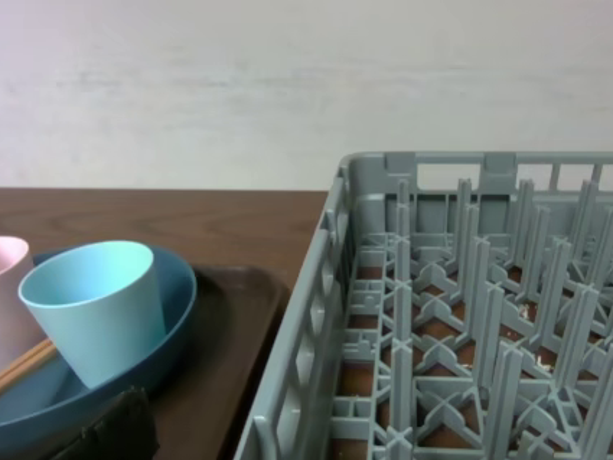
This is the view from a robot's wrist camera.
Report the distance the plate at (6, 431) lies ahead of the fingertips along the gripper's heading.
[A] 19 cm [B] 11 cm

[B] 11 cm

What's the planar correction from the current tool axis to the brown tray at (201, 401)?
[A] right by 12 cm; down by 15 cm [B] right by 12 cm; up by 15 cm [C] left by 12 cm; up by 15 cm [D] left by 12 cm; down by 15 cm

[D] left by 12 cm; down by 15 cm

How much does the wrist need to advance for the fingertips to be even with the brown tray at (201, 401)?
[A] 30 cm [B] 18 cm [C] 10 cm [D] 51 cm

[B] 18 cm

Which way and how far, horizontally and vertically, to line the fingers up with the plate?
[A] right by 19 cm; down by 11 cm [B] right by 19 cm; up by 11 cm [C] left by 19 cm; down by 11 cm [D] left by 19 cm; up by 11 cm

[C] left by 19 cm; down by 11 cm

